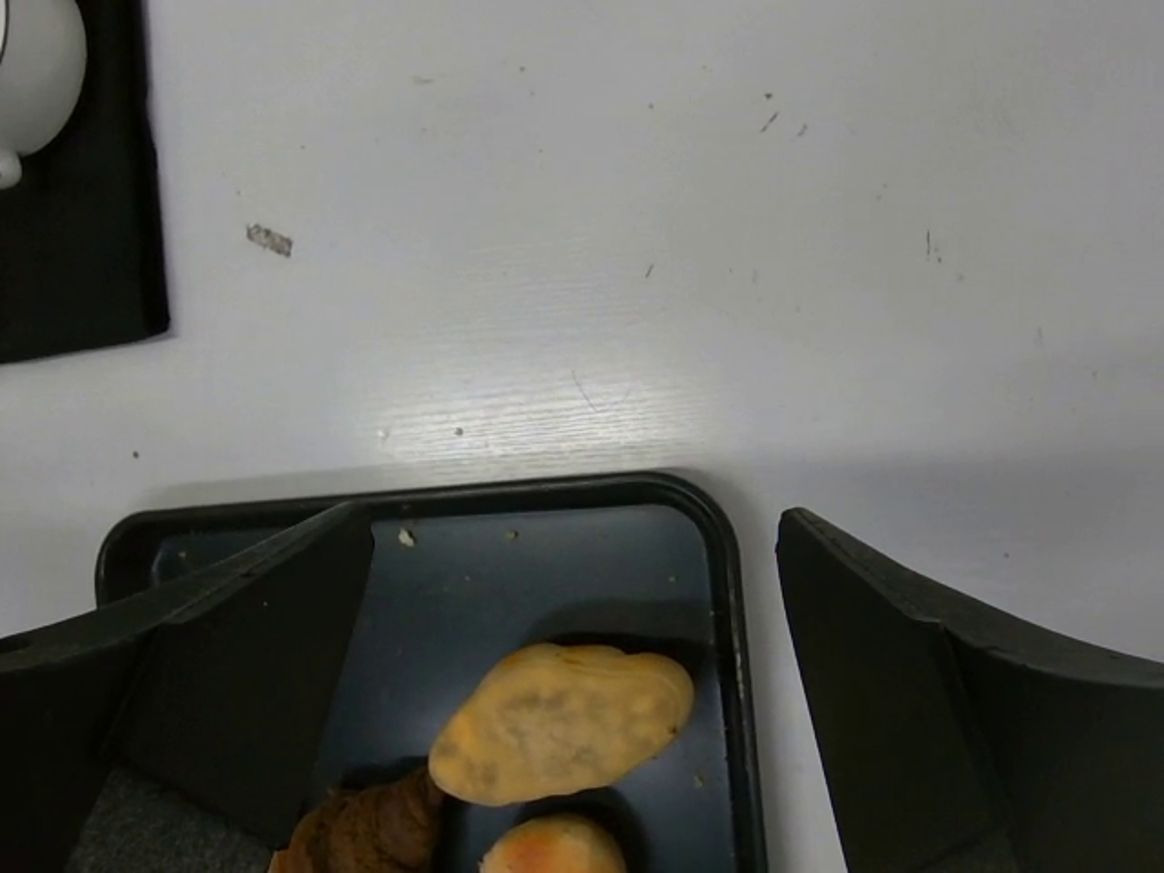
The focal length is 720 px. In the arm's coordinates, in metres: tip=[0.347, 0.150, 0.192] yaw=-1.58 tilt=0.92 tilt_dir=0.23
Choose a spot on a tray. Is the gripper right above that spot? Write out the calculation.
Tray: at (486, 571)
Where the gripper would land: (696, 482)
Gap right in the image ≈ -0.104 m
Gap up in the image ≈ -0.045 m
Image right, in the arm's axes = (cos(yaw), sin(yaw)) = (cos(-1.58), sin(-1.58)) = (-0.009, -1.000)
Image up, in the arm's axes = (-sin(yaw), cos(yaw)) = (1.000, -0.009)
Move = gap right × image right + gap up × image up = -0.104 × (-0.009, -1.000) + (-0.045) × (1.000, -0.009) = (-0.044, 0.104) m
New position = tip + move = (0.347, 0.150) + (-0.044, 0.104) = (0.303, 0.254) m
Length of the move = √((-0.044)² + 0.104²) = 0.113 m
Lined up (within 0.02 m)? 0.113 ≥ 0.02, so no
